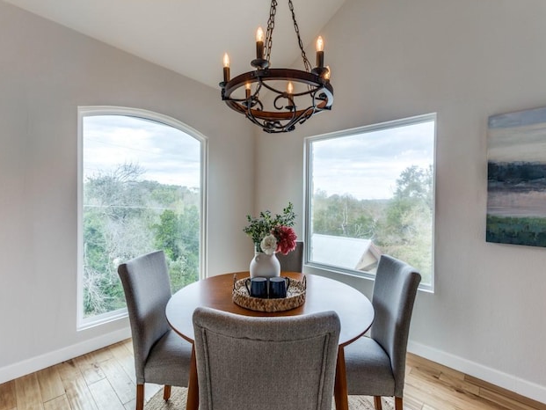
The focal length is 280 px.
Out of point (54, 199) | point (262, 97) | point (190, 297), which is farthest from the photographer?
point (262, 97)

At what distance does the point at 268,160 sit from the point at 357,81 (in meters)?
1.37

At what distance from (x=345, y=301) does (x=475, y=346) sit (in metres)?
1.32

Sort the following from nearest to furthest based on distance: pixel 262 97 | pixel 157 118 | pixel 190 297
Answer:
pixel 190 297
pixel 157 118
pixel 262 97

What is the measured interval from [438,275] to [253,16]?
113 inches

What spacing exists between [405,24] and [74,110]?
2.86m

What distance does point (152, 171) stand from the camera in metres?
2.82

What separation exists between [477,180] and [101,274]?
317cm

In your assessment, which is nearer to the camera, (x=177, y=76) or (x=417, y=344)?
(x=417, y=344)

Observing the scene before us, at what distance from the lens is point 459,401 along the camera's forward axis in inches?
73.1

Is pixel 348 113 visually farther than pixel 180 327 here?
Yes

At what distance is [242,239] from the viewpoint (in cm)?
359

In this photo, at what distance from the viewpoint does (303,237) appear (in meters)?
3.21

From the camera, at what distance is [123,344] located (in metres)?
2.52

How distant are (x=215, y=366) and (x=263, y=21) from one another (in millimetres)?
3005

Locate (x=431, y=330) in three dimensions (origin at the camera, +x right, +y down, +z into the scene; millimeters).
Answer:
(1294, 1025, 2293)

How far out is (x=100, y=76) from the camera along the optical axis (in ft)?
7.78

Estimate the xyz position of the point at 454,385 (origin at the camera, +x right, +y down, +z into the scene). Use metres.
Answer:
(1.29, 1.29, 2.00)

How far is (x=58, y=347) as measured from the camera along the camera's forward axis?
2.19m

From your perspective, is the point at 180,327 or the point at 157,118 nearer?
the point at 180,327

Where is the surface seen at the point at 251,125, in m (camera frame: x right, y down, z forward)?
(-0.29, -1.05, 3.67)

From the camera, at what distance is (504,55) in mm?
1947

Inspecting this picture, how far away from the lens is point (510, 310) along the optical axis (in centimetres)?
195
